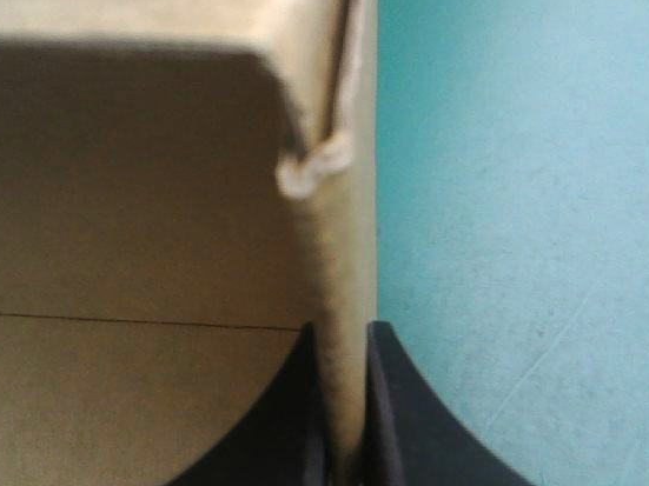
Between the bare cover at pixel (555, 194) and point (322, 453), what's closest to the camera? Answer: point (322, 453)
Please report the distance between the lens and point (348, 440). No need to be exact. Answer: 9 cm
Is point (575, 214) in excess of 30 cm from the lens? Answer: no
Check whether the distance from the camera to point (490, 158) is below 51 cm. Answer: yes
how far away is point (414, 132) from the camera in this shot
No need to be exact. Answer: 28 cm
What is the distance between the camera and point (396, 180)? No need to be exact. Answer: 27 cm
